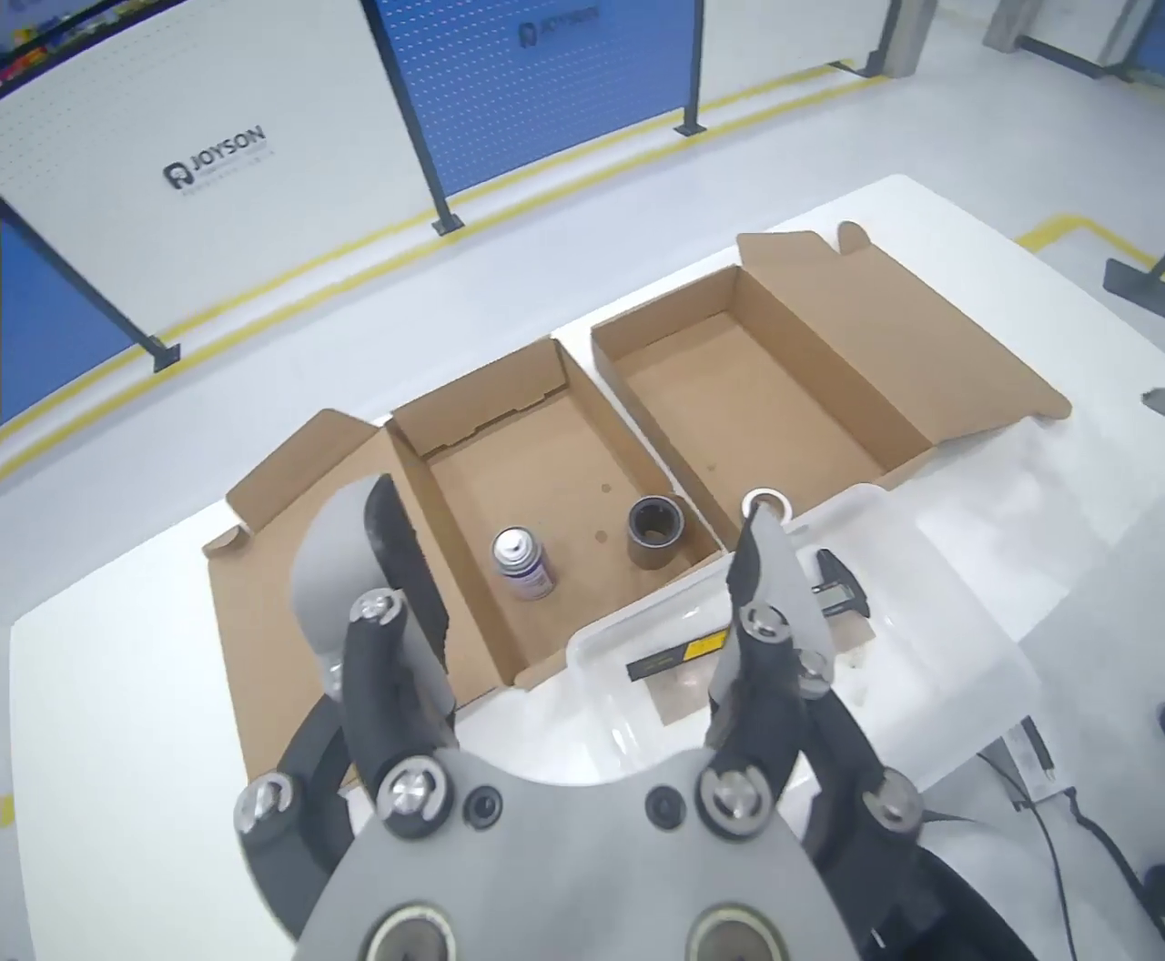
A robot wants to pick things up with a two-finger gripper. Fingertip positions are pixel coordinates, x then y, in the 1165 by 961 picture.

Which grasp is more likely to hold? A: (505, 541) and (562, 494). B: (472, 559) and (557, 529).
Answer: B

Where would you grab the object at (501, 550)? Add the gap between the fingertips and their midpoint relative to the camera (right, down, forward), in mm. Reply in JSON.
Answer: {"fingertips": [[490, 579], [550, 537]], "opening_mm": 62, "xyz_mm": [-44, 52, 376]}

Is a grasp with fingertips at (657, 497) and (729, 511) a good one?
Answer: No

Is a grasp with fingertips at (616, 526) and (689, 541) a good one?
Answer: Yes

